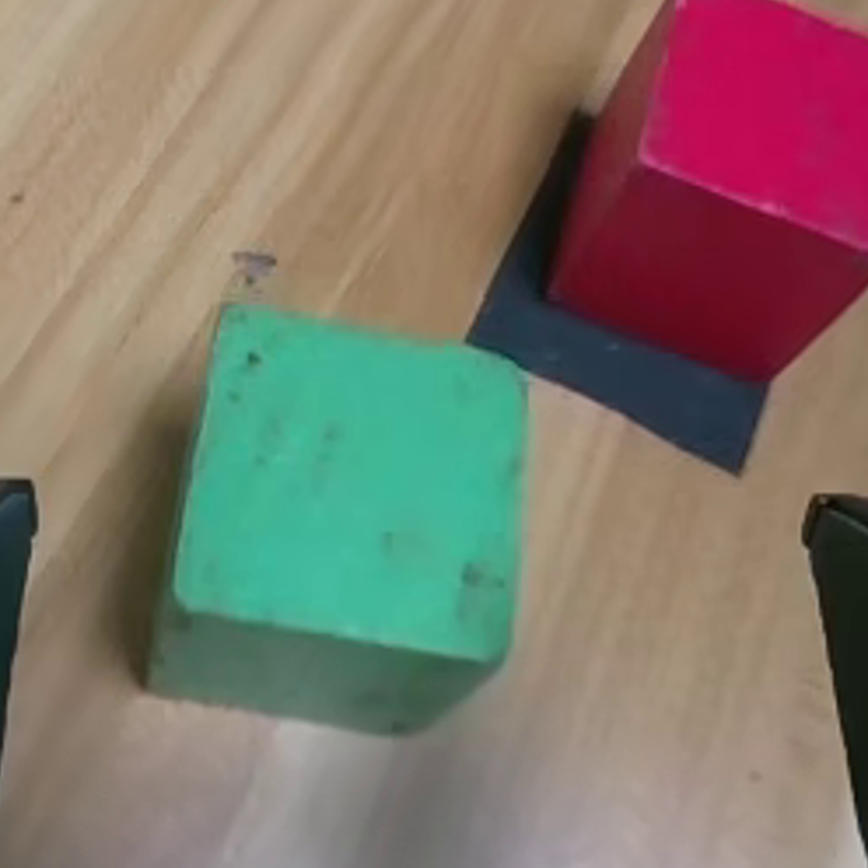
Q1. I'd like to know the width of the green block @ x=344, y=568. I need it in cm. Format: JSON
A1. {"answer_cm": 3.9}

Q2. If you measured from the camera, would the red block @ x=733, y=218 or the green block @ x=344, y=568 be closer? Format: JSON
A2. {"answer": "green block"}

